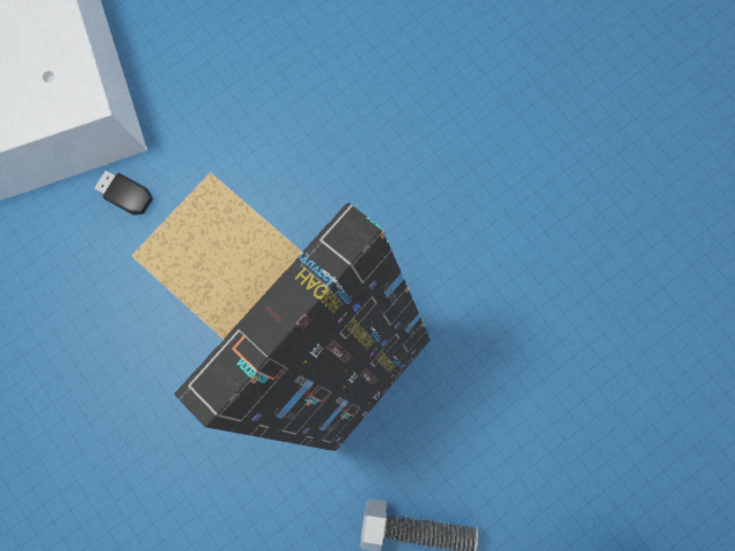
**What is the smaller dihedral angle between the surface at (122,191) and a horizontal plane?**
0 degrees

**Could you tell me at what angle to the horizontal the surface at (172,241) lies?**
0 degrees

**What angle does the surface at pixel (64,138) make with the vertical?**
0 degrees

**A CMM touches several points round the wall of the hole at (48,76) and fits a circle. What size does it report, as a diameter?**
0.3 in

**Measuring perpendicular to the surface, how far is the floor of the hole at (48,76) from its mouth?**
0.2 in

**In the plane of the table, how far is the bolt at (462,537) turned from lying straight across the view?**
8 degrees

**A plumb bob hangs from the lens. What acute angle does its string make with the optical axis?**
10 degrees

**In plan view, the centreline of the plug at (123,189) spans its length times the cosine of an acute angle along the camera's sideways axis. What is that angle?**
29 degrees

